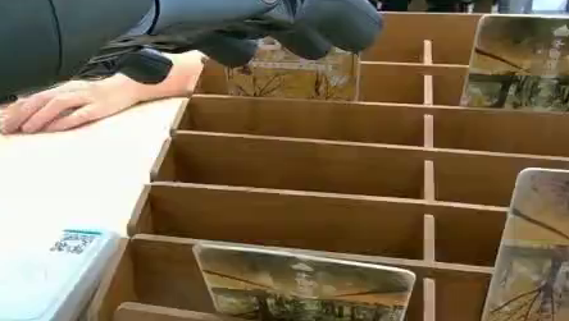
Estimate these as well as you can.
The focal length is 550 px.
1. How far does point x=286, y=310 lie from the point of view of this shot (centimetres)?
About 14.4 cm
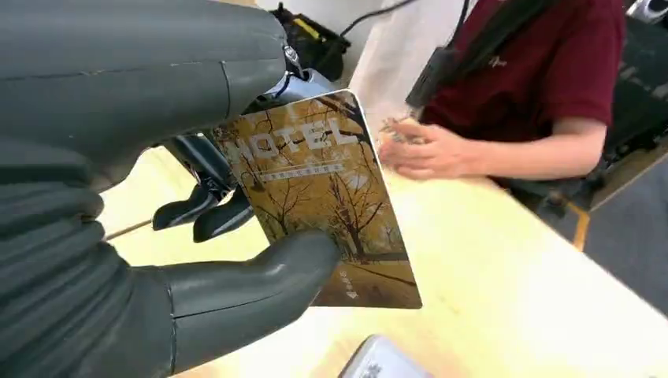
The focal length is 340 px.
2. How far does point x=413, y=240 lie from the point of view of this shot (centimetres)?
About 37.8 cm
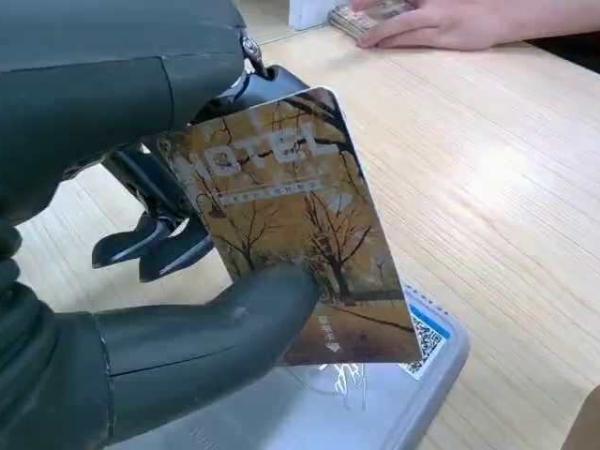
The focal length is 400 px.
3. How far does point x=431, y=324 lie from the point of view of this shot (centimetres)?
About 13.7 cm
